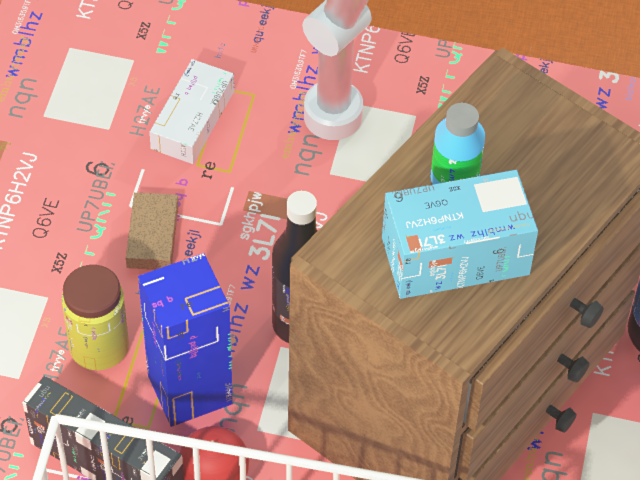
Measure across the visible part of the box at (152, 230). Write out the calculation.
True size ≈ 5.2 cm
Opposite edges: (129, 228), (174, 233)
Apparent size = √((174 − 129)² + (233 − 228)²) = 45 px
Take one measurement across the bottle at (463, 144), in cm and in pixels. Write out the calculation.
True size ≈ 4.6 cm
Opposite edges: (434, 141), (483, 147)
Apparent size = √((483 − 434)² + (147 − 141)²) = 49 px
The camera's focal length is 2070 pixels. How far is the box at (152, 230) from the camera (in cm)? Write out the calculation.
Depth = focal length × true size / apparent size = 2070 × 5.2 / 45 = 239.2 cm
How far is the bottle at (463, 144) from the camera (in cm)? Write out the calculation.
Depth = focal length × true size / apparent size = 2070 × 4.6 / 49 = 194.3 cm
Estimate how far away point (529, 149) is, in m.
2.015
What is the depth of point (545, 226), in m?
1.965
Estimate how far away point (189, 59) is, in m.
2.485
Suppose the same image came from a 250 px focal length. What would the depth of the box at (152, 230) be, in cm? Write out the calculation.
Depth = focal length × true size / apparent size = 250 × 5.2 / 45 = 28.9 cm
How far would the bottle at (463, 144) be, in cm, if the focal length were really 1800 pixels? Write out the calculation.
Depth = focal length × true size / apparent size = 1800 × 4.6 / 49 = 169.0 cm
